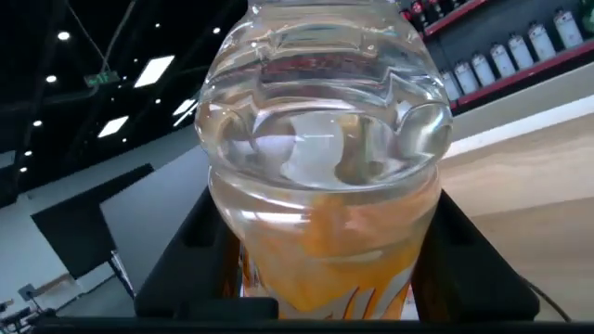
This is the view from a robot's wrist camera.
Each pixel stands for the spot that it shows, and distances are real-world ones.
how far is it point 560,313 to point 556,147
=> Approx. 24.5 cm.
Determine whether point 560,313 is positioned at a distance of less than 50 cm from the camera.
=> Yes.
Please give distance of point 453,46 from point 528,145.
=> Approx. 169.0 cm.
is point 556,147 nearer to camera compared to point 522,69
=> Yes.
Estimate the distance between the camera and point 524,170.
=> Approx. 47.7 cm.
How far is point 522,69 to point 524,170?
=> Approx. 149.9 cm.
